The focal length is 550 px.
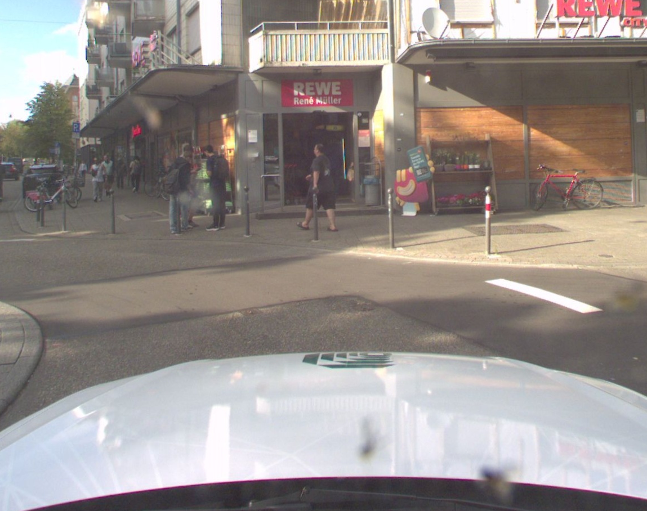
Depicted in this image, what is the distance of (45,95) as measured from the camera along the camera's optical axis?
73.0 m

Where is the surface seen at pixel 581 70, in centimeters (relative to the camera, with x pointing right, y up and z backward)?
(625, 436, -1238)

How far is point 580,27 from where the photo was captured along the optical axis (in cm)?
1232

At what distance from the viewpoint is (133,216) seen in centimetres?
1456

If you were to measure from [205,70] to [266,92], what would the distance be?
5.15 ft

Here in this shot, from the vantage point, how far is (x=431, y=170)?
39.7ft

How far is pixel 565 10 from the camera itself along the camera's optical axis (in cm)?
1021

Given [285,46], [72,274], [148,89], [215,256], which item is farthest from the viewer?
[148,89]

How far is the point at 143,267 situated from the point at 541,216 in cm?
789

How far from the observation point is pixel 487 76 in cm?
1232

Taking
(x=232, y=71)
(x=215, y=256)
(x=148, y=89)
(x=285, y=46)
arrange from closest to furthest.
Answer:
(x=215, y=256) < (x=285, y=46) < (x=232, y=71) < (x=148, y=89)

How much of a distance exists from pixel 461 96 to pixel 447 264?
643cm

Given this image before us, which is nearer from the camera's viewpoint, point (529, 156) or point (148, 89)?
point (529, 156)

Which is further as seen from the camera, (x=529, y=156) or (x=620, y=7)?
(x=529, y=156)

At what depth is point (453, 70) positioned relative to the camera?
40.1 feet

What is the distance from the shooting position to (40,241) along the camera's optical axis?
11.1 metres

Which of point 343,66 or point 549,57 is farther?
point 343,66

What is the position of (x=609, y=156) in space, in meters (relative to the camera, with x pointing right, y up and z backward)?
(6.93, 2.36, -12.79)

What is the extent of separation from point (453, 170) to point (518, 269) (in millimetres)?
5748

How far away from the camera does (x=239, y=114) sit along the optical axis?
13.2 meters

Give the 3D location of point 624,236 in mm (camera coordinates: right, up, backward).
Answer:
(4882, 317, -8818)

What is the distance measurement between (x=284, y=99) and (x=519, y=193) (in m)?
6.15

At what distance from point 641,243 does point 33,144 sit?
87.1m
